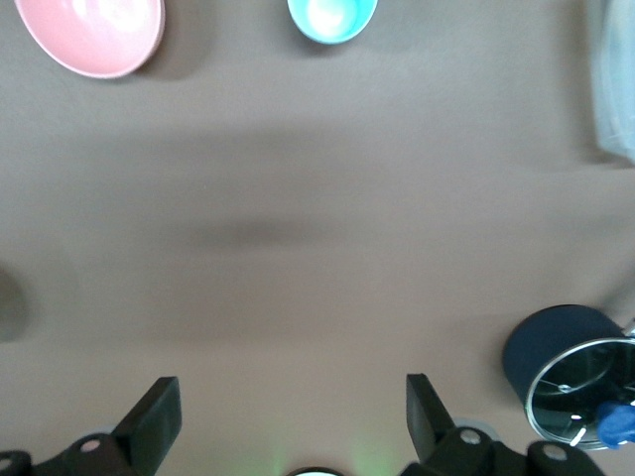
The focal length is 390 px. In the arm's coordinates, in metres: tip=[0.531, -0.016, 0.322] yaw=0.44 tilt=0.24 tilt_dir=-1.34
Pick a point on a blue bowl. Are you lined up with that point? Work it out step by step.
Blue bowl: at (329, 22)
Where the gripper would land: (322, 196)
Gap right in the picture ~ 0.009 m
Gap up in the picture ~ 0.187 m
Picture right, in the arm's axes = (cos(yaw), sin(yaw)) = (cos(0.44), sin(0.44)) = (0.905, 0.426)
Picture up, in the arm's axes = (-sin(yaw), cos(yaw)) = (-0.426, 0.905)
Move = gap right * picture right + gap up * picture up = 0.009 * (0.905, 0.426) + 0.187 * (-0.426, 0.905) = (-0.072, 0.173) m
Goal = tip + move = (0.531, -0.016) + (-0.072, 0.173) = (0.459, 0.157) m
Length of the move = sqrt((-0.072)**2 + 0.173**2) = 0.187 m
Lined up (within 0.02 m)? 0.187 >= 0.02, so no
